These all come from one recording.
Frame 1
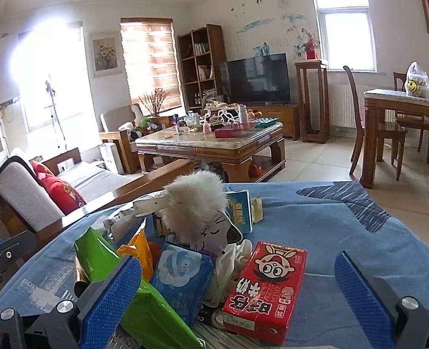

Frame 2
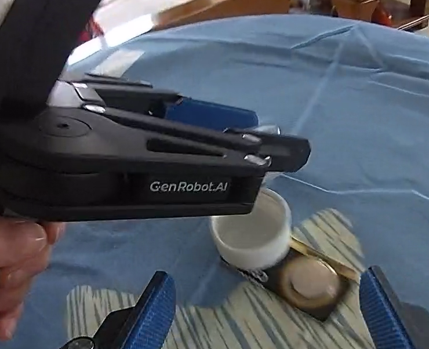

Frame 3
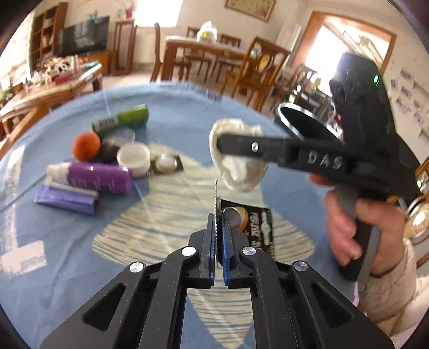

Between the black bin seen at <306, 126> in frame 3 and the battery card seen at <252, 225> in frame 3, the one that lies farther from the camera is the black bin.
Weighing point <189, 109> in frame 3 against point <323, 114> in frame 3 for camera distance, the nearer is point <189, 109> in frame 3.
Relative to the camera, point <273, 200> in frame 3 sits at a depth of 0.6 ft.
